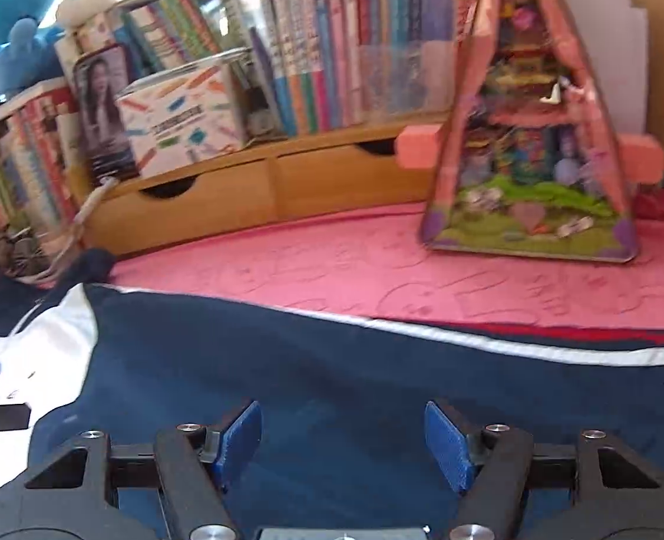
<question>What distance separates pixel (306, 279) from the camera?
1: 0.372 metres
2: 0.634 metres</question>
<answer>1: 0.372 metres</answer>
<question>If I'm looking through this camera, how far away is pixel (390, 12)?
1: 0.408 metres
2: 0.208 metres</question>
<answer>1: 0.408 metres</answer>
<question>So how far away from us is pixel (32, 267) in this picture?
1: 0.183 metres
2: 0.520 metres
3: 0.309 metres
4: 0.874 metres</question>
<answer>2: 0.520 metres</answer>
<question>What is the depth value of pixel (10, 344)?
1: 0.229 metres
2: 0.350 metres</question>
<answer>2: 0.350 metres</answer>
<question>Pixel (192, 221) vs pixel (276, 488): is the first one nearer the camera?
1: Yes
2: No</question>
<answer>2: No</answer>
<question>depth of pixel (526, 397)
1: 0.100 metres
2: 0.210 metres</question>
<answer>2: 0.210 metres</answer>
